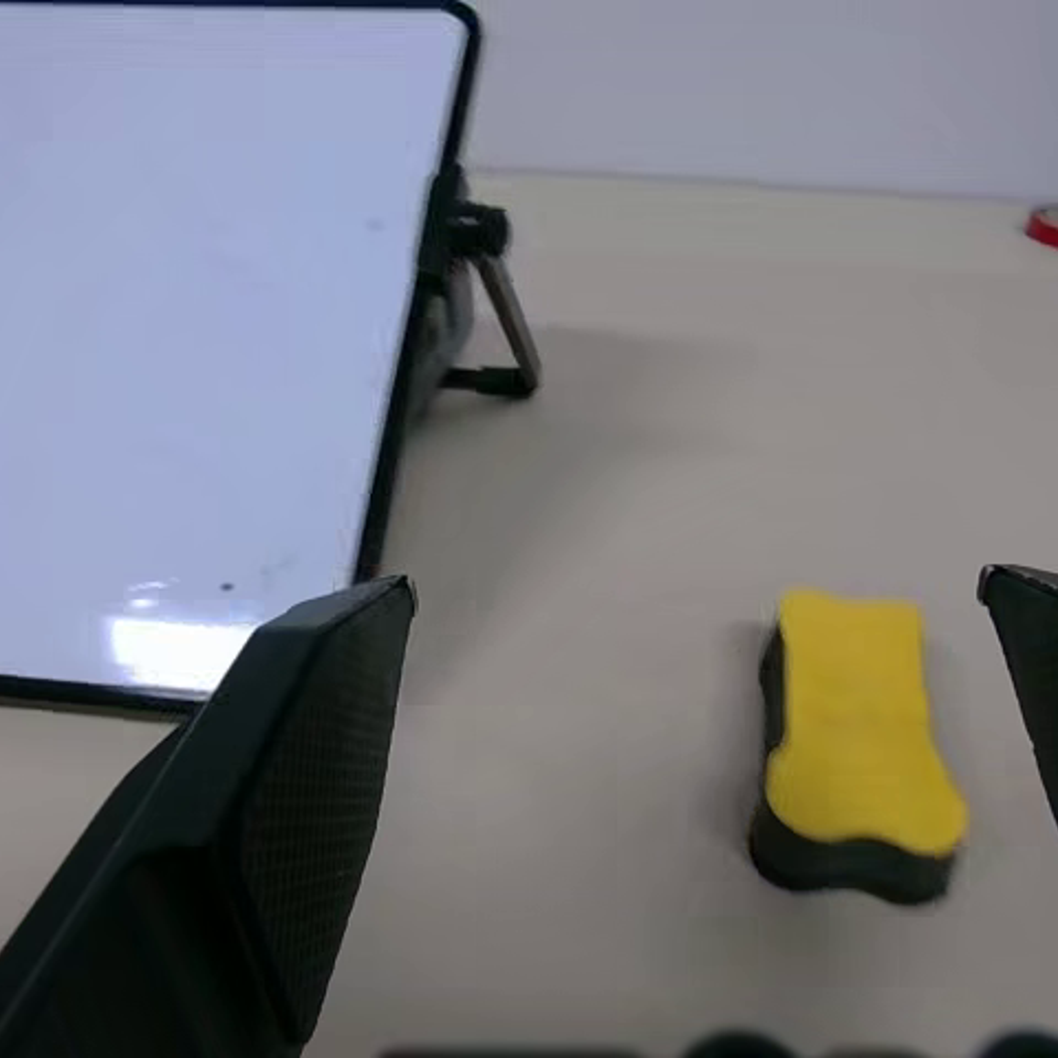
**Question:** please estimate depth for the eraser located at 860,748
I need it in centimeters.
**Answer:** approximately 17.0cm

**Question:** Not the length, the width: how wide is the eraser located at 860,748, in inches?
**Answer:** approximately 1.4in

